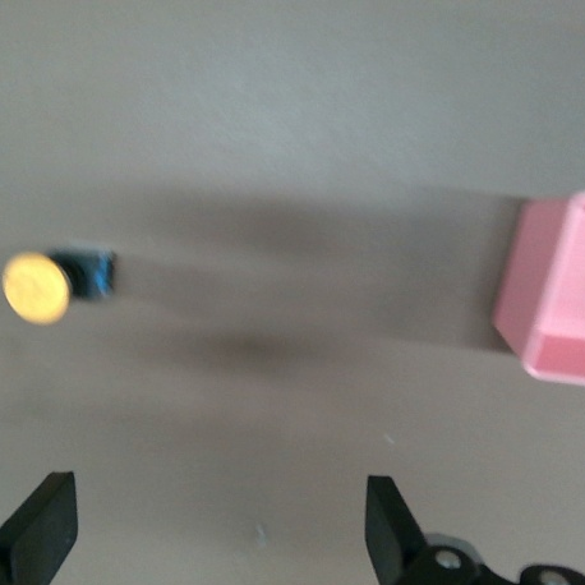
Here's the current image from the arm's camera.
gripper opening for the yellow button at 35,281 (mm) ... 39
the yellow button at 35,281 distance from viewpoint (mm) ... 283
